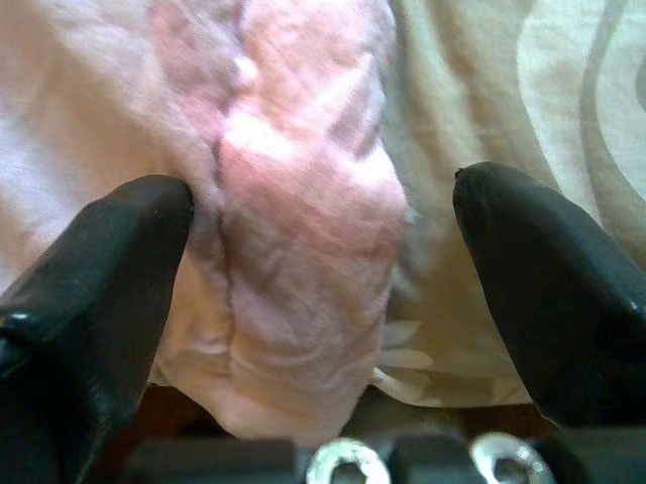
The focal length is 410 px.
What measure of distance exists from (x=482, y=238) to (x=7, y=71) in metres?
0.114

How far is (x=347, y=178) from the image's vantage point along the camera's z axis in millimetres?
88

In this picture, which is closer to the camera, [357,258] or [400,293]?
[357,258]

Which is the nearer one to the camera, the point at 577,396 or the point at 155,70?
the point at 577,396

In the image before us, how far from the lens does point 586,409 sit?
2.41 inches

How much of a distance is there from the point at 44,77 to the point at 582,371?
0.121m

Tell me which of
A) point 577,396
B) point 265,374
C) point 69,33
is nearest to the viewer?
point 577,396

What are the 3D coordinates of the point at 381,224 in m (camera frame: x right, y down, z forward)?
(0.014, -0.003, 0.093)

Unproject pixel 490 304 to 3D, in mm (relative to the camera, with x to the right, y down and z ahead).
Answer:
(37, 14, 87)

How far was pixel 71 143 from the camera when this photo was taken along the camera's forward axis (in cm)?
10.0

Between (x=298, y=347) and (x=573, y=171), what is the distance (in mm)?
86

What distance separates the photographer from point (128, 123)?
0.296 ft

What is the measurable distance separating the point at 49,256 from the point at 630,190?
126 millimetres

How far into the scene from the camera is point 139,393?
0.075 meters

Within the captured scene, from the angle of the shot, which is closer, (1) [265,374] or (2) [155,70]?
(2) [155,70]

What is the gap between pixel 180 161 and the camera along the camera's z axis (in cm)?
9.1

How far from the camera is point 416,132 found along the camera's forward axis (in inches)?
4.20

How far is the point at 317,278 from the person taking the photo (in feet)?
0.321

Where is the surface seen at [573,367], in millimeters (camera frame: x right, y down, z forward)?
(40, 20, 62)

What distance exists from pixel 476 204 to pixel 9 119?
11.3cm

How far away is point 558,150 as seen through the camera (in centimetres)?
10.3

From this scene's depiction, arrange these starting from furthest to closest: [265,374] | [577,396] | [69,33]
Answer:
[265,374] → [69,33] → [577,396]

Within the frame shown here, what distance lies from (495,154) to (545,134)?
0.013 meters
